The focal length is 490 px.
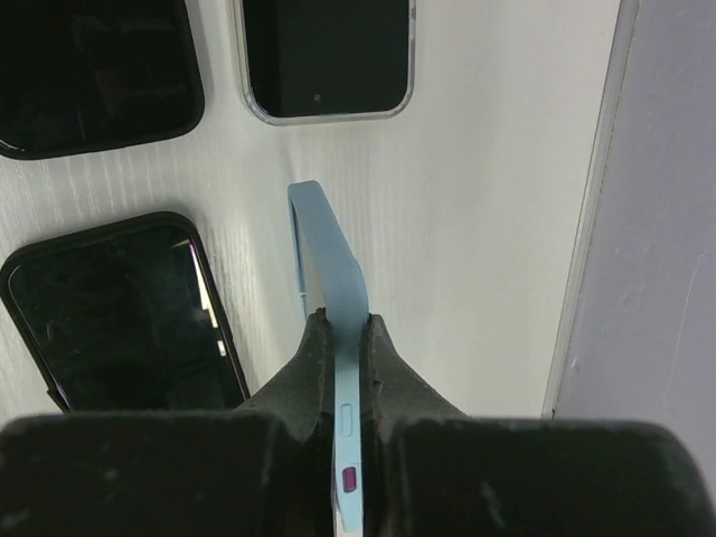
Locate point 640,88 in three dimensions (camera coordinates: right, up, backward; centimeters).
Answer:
(18.9, 12.0, -32.2)

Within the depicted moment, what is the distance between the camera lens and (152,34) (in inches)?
6.60

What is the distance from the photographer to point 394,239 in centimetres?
25.1

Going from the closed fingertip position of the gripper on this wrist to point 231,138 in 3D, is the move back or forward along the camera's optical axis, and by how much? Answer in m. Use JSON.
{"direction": "forward", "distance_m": 0.050}

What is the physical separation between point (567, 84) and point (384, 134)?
111 millimetres

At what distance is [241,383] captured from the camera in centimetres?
23.6

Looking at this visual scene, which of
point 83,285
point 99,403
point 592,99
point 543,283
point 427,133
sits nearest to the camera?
point 83,285

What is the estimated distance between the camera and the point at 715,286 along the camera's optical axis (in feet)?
0.98

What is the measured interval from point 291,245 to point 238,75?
0.08 metres

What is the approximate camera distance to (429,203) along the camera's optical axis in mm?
251

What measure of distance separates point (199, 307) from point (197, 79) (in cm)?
9.4

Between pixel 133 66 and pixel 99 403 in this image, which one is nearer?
pixel 133 66

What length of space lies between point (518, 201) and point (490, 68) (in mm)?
76

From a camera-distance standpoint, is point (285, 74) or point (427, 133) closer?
point (285, 74)

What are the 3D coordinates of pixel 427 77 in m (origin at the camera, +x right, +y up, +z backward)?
(0.033, 0.089, -0.225)

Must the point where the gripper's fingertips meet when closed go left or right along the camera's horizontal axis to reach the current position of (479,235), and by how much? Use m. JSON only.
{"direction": "right", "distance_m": 0.071}

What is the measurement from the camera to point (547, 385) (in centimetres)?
35.7

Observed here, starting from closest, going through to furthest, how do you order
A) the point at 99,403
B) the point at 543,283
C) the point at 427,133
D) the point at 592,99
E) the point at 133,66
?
the point at 133,66 → the point at 99,403 → the point at 427,133 → the point at 592,99 → the point at 543,283

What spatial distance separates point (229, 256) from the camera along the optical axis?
0.22 metres

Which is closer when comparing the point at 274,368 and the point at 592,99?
the point at 274,368

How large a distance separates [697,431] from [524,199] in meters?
0.21

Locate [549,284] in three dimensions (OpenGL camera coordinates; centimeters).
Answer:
(12.4, -1.1, -31.4)

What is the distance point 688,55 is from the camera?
0.29 m

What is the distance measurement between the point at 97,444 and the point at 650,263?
37.9 centimetres

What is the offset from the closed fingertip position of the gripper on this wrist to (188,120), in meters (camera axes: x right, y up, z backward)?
(-0.062, 0.073, -0.033)

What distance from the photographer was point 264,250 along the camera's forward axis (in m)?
0.22

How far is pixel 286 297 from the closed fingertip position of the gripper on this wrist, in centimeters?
9.4
